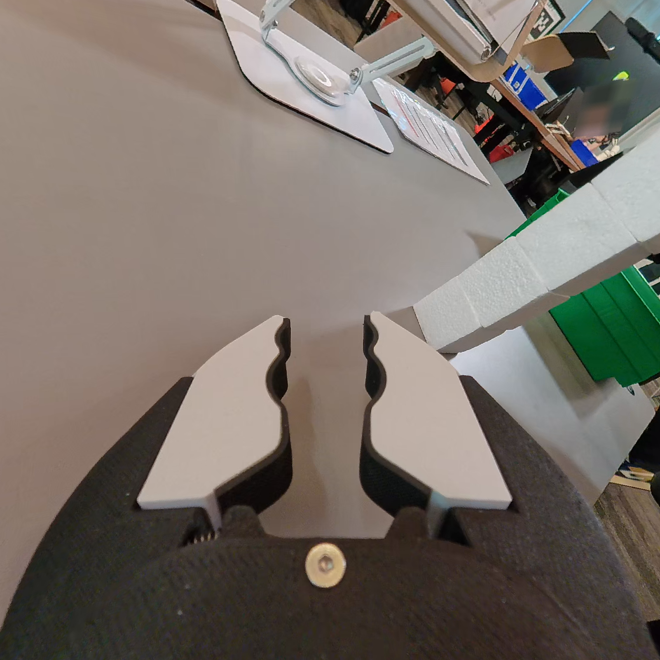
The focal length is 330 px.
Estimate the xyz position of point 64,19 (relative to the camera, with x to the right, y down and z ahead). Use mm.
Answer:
(-180, -209, 231)

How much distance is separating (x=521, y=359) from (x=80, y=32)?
48.4 cm

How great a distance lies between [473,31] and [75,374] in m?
0.442

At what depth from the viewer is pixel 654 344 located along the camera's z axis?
43.2 centimetres

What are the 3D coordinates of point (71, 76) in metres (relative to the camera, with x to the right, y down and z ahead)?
(-0.160, -0.156, 0.210)

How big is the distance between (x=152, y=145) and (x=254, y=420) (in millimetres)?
223

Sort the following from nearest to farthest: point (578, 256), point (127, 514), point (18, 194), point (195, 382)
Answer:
1. point (127, 514)
2. point (195, 382)
3. point (18, 194)
4. point (578, 256)

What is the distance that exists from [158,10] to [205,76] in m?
0.076

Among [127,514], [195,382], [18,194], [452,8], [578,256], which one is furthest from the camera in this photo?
[452,8]

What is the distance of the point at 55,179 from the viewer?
0.560 feet

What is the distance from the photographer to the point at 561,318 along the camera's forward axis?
516 mm

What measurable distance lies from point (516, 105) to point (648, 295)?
2.365 m

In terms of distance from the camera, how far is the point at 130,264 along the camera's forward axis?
0.560 feet

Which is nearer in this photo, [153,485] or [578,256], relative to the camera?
[153,485]

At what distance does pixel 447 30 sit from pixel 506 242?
0.241 meters

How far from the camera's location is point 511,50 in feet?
1.271

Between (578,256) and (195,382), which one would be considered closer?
(195,382)

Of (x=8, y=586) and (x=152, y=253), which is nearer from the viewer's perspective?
(x=8, y=586)

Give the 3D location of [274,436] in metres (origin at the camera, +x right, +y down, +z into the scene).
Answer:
(-0.013, 0.024, 0.074)

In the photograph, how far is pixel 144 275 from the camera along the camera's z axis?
17.2 cm

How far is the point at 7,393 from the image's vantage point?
12.0 cm

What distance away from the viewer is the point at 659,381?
12.416ft

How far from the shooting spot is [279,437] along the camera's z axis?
7.4 cm
